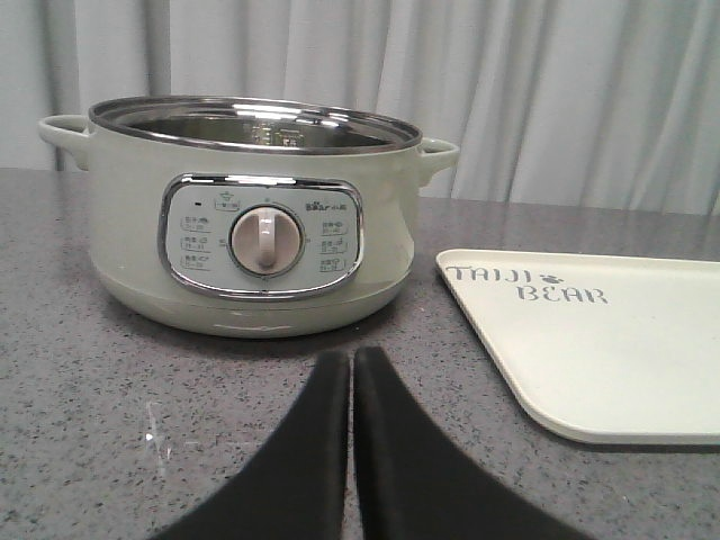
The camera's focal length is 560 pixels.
I need the tray at x=603, y=343 at the pot at x=251, y=218. Do I move it left or right in the picture? Return JSON.
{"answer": "left"}
For the pot at x=251, y=218 to reach the tray at x=603, y=343, which vertical direction in the image does it need to move? Return JSON.
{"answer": "down"}
